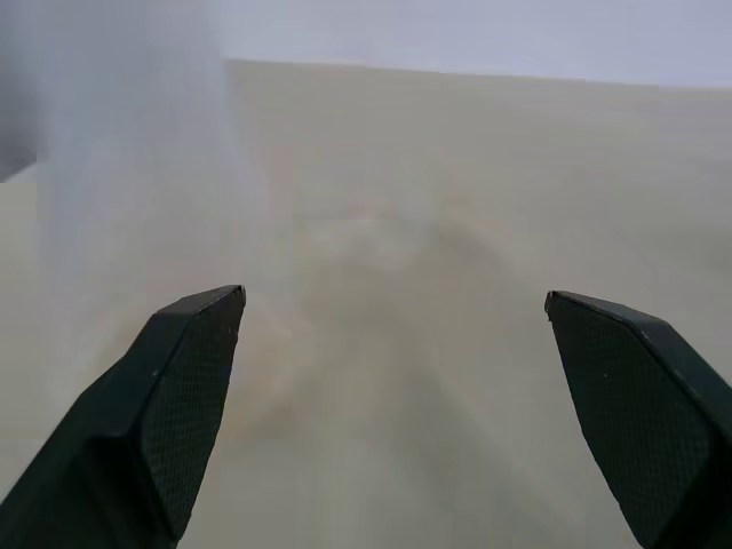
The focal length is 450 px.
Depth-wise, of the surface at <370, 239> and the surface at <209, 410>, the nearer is the surface at <209, 410>.
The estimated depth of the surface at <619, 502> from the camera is seven centimetres.
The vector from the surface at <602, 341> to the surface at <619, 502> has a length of three centimetres.
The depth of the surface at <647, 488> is seven centimetres.
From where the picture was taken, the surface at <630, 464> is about seven centimetres away.
